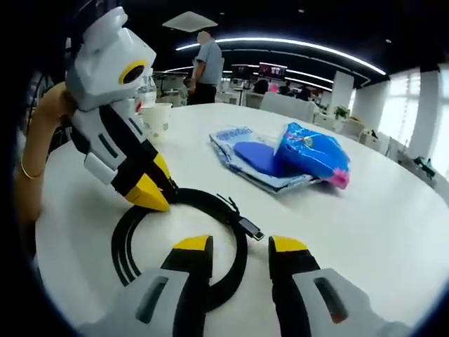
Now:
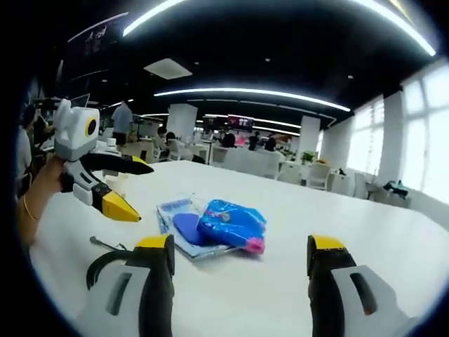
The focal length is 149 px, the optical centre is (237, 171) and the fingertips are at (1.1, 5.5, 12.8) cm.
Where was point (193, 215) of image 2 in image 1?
[257, 144]
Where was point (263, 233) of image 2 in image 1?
[348, 164]
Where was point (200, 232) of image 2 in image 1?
[277, 160]
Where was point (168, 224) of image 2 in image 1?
[228, 153]
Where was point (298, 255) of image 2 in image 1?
[377, 197]
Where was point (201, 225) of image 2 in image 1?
[284, 148]
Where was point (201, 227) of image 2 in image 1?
[283, 151]
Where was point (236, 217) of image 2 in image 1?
[319, 143]
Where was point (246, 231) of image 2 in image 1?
[331, 160]
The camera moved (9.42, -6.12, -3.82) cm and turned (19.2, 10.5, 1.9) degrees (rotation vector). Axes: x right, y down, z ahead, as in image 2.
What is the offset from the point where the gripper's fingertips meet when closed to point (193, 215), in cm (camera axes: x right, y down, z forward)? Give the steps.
Same point in image 1: (257, 144)
Lens distortion: too large to triangulate
Depth by eye: about 34.0 cm
Right of the camera: about -10.9 cm
Down from the camera: about 10.8 cm
From the fingertips = (right, down, depth) - fingertips = (-10.9, 10.8, 34.0) - (1.1, 5.5, 12.8) = (-12.0, 5.3, 21.2) cm
Between the fingers? no
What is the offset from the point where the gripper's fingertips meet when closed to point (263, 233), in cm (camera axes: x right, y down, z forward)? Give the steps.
Same point in image 1: (348, 164)
Lens distortion: too large to triangulate
Depth by eye: about 25.8 cm
Right of the camera: about 4.8 cm
Down from the camera: about 11.5 cm
From the fingertips = (right, down, depth) - fingertips = (4.8, 11.5, 25.8) - (1.1, 5.5, 12.8) = (3.7, 6.0, 13.0) cm
Between the fingers? no
